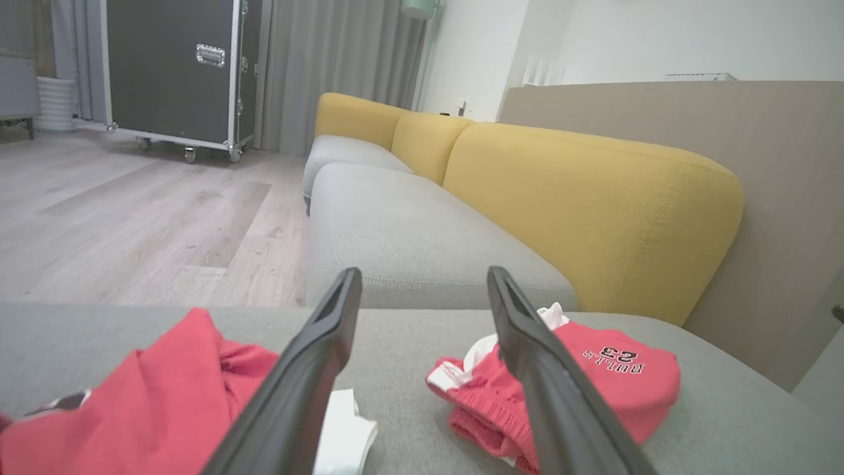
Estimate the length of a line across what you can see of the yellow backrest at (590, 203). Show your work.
Physical size ≈ 41.8 cm
Edge pixels: (577, 296), (601, 137)
Size in pixels = √((601 - 577)² + (296 - 137)²) = 161 px
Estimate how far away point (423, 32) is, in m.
3.153
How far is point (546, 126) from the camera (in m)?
1.421
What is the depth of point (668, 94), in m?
0.924
